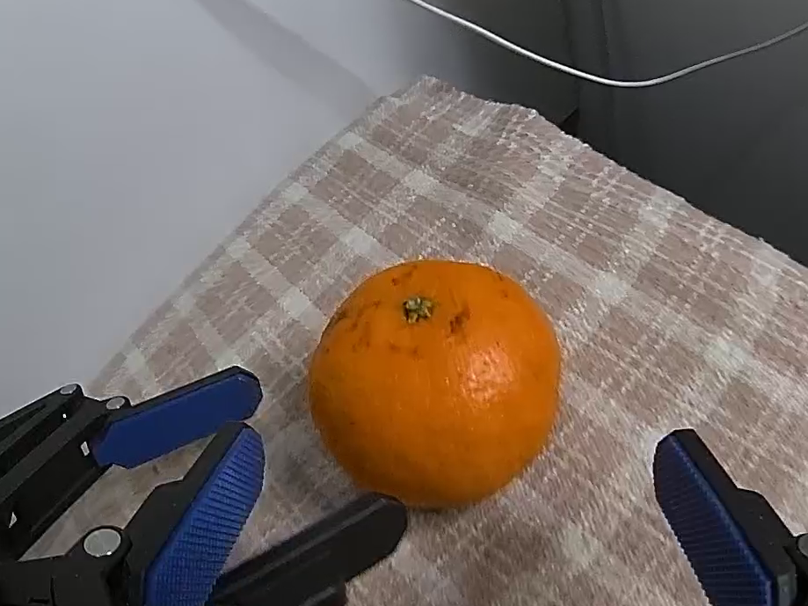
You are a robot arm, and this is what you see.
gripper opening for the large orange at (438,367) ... 7 cm
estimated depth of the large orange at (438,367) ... 13 cm
